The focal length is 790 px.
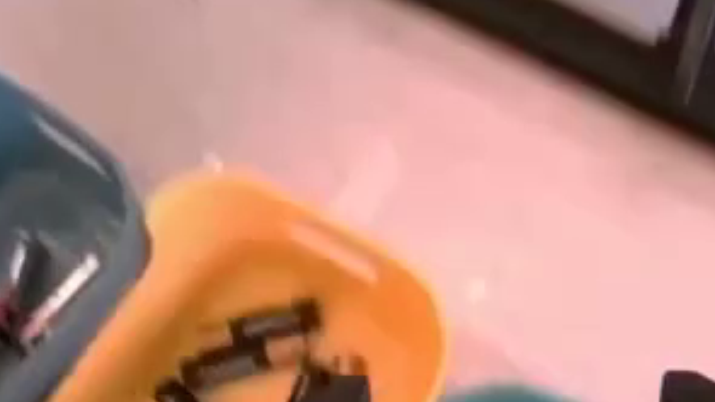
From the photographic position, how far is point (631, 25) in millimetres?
308

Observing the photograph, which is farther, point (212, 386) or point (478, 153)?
point (478, 153)

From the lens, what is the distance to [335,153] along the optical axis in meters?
0.309

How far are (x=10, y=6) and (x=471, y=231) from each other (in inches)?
8.76

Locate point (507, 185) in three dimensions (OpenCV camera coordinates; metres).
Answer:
(0.057, -0.006, 0.293)

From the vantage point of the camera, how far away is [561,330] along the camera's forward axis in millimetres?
266

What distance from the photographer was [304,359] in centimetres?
26.8

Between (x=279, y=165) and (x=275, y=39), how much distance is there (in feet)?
0.189

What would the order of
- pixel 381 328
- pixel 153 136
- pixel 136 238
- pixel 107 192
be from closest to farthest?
pixel 136 238 → pixel 381 328 → pixel 107 192 → pixel 153 136

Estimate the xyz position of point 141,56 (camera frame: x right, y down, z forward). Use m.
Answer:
(-0.087, -0.058, 0.341)

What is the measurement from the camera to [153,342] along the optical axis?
269 millimetres

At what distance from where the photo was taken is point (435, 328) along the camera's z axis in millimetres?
218

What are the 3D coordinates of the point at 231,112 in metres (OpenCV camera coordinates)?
(-0.049, -0.034, 0.323)

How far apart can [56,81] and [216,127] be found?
7.2cm

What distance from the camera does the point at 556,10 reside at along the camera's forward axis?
30.9 centimetres

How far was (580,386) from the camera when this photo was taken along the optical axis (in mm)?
257

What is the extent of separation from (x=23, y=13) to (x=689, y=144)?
28.0 centimetres

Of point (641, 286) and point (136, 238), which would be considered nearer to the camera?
point (136, 238)

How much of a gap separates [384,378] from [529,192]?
3.49 inches

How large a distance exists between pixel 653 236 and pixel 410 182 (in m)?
0.092

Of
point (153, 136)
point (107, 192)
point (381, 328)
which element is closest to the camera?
point (381, 328)

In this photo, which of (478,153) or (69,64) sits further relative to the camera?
(69,64)

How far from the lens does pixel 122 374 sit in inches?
10.26
